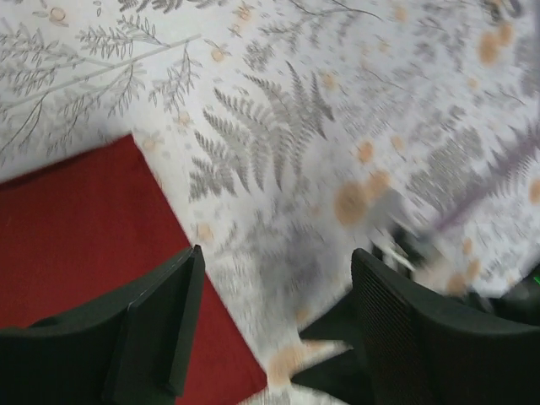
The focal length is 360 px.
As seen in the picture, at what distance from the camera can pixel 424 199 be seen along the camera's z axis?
41.9cm

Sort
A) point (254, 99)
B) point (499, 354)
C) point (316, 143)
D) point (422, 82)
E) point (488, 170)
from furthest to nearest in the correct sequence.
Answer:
1. point (488, 170)
2. point (422, 82)
3. point (316, 143)
4. point (254, 99)
5. point (499, 354)

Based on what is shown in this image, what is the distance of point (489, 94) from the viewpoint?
454 millimetres

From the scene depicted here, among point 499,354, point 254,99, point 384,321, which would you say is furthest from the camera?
point 254,99

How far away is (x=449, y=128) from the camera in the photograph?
1.394ft

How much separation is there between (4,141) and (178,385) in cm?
20.3

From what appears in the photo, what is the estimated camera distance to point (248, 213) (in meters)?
0.31

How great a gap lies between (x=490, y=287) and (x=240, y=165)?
0.43 meters

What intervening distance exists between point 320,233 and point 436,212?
0.570 feet

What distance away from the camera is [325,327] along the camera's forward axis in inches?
12.70

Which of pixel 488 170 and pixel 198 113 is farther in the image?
pixel 488 170

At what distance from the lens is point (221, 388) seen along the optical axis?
12.58 inches

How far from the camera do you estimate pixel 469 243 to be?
47.1 cm

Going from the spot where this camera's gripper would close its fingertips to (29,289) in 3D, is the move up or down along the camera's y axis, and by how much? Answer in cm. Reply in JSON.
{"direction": "down", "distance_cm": 3.7}

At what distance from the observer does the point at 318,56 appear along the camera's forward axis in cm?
32.8

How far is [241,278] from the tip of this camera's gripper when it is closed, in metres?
0.18

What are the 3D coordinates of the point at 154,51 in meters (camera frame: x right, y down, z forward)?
(-0.083, -0.109, 0.263)

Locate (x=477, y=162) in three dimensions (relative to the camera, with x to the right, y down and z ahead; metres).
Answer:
(0.269, -0.052, 0.459)

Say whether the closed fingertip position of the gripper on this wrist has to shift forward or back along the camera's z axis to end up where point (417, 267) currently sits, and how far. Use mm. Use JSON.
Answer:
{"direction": "forward", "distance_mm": 70}

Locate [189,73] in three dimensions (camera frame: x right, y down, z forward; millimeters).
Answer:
(-61, -97, 277)

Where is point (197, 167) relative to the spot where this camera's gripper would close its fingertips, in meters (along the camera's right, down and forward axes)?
(-0.059, -0.048, 0.139)

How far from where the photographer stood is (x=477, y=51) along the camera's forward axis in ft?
1.42

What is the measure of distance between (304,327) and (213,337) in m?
0.08

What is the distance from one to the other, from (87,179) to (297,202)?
6.86 inches

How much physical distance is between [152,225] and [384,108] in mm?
257

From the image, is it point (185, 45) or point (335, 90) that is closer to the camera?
point (185, 45)

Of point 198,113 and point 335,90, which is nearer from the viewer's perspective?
point 198,113
